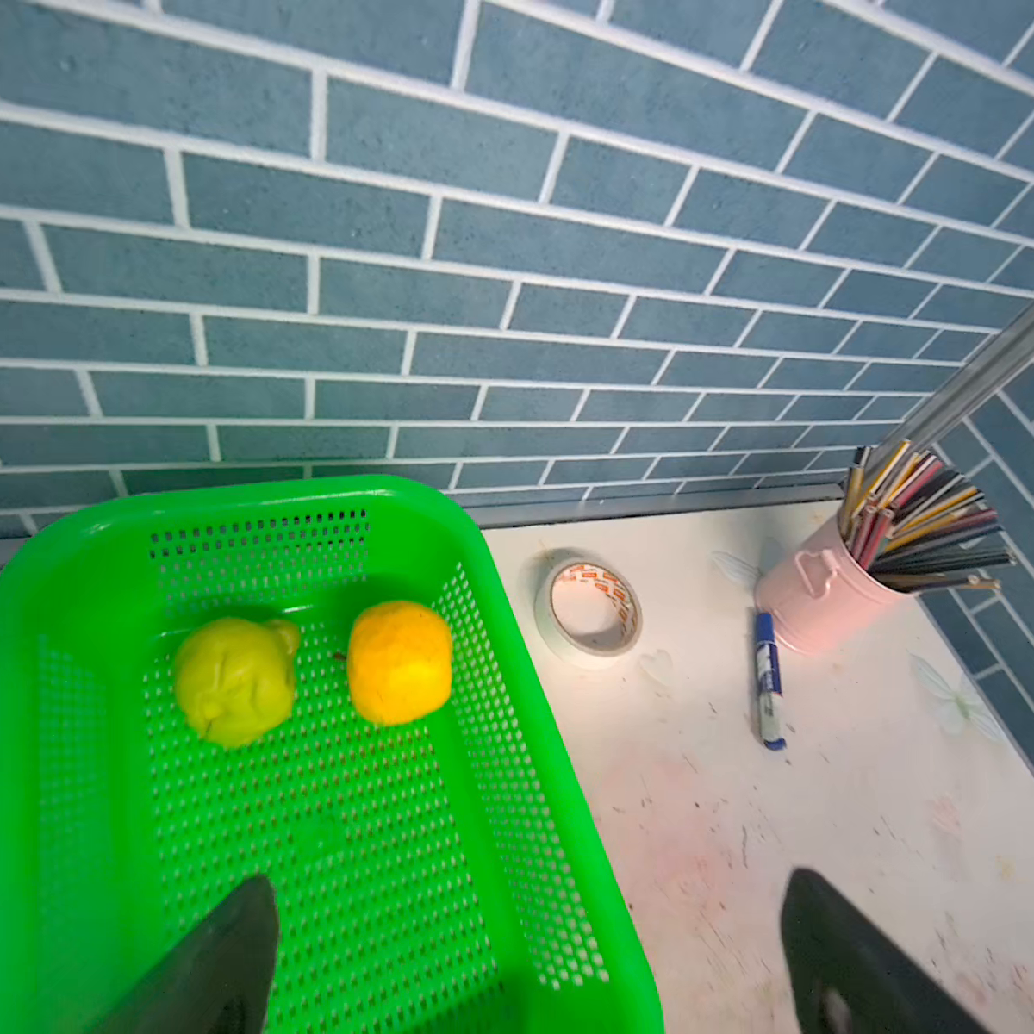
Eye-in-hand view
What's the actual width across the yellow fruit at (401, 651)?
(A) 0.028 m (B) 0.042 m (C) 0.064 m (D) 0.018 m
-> C
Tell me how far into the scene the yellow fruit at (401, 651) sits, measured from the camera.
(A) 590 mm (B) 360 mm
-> B
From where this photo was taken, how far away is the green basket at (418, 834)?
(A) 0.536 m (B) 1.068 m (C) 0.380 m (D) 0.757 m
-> C
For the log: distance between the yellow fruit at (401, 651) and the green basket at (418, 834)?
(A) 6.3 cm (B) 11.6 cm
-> B
